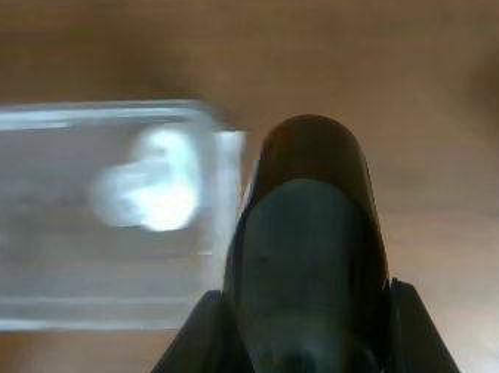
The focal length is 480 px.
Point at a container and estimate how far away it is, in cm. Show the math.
Pixel: (8, 216)
Opposite edges: (24, 107), (26, 327)
Apparent span = √((26 − 24)² + (327 − 107)²) = 220 px
True span ≈ 18.4 cm
Depth = focal length × true span ÷ apparent span = 480 × 18.4 ÷ 220 = 40.1 cm
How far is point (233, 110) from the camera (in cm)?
36.8
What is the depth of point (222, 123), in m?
0.369
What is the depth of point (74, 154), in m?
0.383
